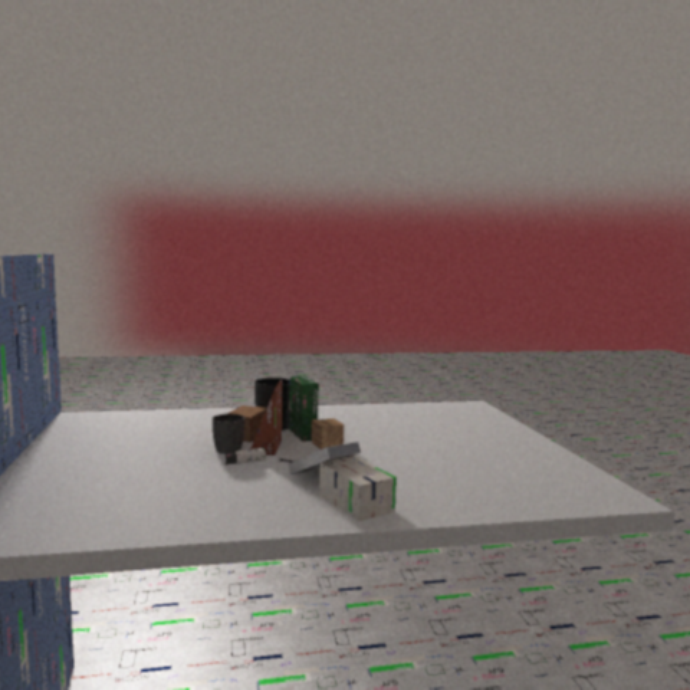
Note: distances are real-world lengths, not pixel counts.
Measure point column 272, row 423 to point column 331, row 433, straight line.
116 mm
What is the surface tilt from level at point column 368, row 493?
90°
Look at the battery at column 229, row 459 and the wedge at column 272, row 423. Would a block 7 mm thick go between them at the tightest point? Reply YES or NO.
YES
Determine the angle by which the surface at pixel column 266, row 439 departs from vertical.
0°
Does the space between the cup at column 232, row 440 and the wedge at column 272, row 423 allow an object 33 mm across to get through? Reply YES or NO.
NO
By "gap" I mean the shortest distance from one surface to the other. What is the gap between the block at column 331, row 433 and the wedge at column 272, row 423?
58 mm
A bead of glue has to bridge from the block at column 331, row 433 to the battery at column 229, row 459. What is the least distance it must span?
112 mm
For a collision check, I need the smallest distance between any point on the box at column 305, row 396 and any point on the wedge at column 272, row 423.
36 mm
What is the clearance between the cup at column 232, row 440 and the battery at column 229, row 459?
33 mm
